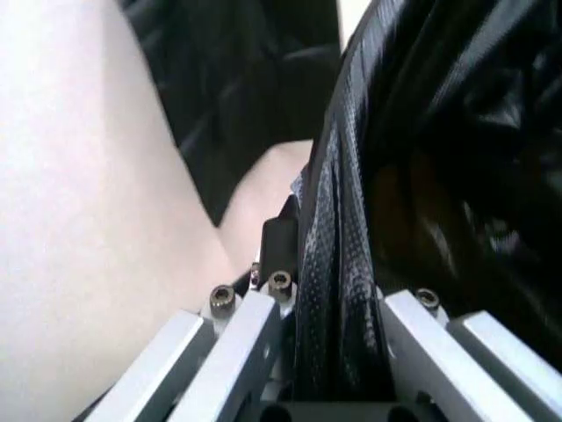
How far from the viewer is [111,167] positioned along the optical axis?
0.386 meters

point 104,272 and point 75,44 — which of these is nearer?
point 75,44

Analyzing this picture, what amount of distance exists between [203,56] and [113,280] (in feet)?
0.959

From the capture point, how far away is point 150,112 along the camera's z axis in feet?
1.278

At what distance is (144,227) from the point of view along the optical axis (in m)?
0.440

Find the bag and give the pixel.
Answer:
[338,265]

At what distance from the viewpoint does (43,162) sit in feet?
1.123

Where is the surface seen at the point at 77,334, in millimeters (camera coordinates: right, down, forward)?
(-318, 144, 438)

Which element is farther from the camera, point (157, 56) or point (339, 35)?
point (339, 35)

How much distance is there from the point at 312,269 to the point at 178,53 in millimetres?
315

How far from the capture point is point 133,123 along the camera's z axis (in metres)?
0.382

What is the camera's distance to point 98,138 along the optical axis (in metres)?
0.366

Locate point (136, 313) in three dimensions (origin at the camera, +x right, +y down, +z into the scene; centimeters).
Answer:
(-24.7, 13.0, 48.2)

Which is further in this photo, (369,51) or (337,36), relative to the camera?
(337,36)

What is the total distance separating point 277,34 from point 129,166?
256mm

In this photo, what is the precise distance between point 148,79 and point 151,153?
7.6 cm

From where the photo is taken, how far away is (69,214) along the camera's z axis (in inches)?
14.82

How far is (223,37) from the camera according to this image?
0.384 m
